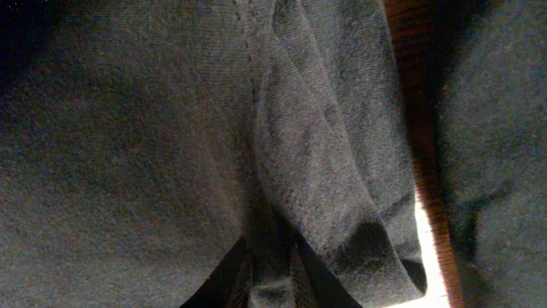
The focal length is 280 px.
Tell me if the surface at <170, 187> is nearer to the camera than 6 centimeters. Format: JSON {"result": false}
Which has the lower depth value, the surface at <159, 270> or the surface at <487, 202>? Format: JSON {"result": "surface at <487, 202>"}
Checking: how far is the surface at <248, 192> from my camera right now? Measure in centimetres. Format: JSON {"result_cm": 8.9}
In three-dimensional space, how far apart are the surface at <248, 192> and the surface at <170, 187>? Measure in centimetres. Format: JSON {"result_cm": 2.6}
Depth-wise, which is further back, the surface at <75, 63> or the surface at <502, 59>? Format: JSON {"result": "surface at <75, 63>"}
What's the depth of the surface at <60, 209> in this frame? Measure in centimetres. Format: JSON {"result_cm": 9.4}
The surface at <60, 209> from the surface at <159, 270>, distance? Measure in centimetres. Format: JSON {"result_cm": 4.0}
